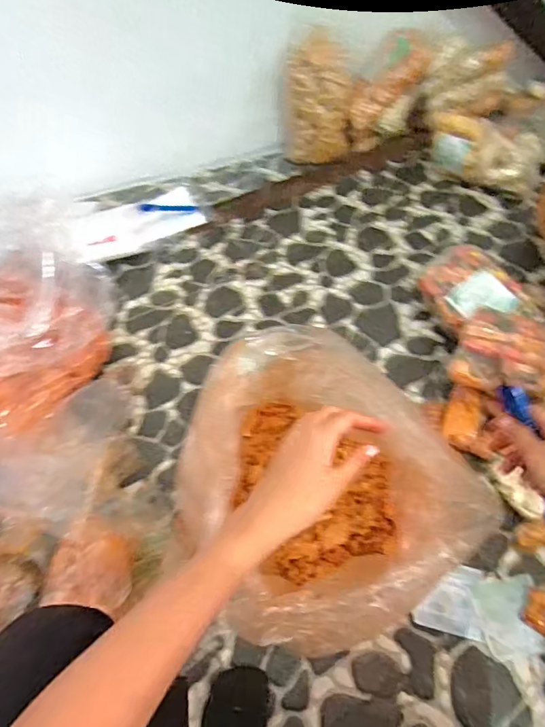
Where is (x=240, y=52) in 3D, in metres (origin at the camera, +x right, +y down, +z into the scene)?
(-0.087, -0.835, 1.256)

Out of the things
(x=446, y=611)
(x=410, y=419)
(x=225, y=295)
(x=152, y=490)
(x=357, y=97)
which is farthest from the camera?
(x=357, y=97)

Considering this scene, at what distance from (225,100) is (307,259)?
0.590 m

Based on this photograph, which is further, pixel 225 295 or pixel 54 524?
pixel 225 295

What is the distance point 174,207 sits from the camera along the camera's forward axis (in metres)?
1.113

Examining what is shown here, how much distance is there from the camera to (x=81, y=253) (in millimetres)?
1015

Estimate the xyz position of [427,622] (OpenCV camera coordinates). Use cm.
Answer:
(21.2, 35.4, 63.9)

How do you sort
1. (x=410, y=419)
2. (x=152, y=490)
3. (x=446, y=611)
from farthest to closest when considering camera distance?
(x=152, y=490) > (x=446, y=611) > (x=410, y=419)

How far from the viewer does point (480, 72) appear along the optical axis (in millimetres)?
1127

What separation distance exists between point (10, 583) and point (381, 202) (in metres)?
1.069

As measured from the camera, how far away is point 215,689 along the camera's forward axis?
60.7cm

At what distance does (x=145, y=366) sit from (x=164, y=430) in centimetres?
15.3

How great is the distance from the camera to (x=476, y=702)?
1.907ft

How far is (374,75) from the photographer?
112.4cm

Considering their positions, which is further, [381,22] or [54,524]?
[381,22]

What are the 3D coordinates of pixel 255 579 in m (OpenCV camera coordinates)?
(-0.017, 0.214, 0.462)

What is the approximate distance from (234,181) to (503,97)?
2.418ft

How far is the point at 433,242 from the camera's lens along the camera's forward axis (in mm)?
1057

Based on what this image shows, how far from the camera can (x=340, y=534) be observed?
613 mm

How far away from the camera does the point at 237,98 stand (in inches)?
50.71

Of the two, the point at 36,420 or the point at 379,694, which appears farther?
the point at 36,420

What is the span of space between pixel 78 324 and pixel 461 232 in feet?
2.799

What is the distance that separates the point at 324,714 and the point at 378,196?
1.056 metres
